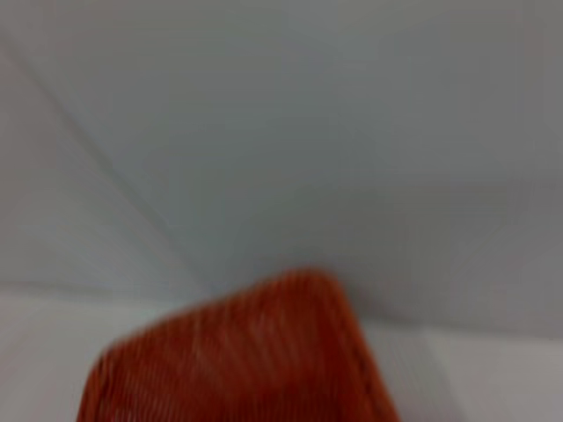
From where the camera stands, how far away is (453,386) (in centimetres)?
42.7

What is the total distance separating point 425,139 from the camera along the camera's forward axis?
1.116 feet

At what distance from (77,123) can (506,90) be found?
0.302 metres

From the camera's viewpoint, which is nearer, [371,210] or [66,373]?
[371,210]

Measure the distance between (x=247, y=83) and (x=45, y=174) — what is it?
225 millimetres

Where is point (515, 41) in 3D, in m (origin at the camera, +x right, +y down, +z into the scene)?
(0.121, -0.091, 0.286)

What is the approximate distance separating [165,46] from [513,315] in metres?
0.336

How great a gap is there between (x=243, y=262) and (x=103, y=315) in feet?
0.733

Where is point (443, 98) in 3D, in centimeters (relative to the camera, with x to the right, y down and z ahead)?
(9.2, -6.8, 31.7)

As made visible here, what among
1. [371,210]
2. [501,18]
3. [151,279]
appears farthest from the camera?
[151,279]

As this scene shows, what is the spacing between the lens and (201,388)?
0.470 metres

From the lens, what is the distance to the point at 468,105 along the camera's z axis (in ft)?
1.040

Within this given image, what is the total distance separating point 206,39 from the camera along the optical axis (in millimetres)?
330

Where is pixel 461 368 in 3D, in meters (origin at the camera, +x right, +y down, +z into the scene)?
(0.141, 0.127, 0.436)

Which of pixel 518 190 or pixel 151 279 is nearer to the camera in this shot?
pixel 518 190

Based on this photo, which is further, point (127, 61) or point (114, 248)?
point (114, 248)

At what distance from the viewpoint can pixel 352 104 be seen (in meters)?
0.335

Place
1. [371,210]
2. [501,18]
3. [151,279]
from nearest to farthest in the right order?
[501,18] < [371,210] < [151,279]

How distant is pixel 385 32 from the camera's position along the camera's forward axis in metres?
0.299

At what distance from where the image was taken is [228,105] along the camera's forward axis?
36.0 cm

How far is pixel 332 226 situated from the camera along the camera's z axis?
0.416 metres

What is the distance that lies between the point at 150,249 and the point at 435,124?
0.292m

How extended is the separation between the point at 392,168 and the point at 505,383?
201mm
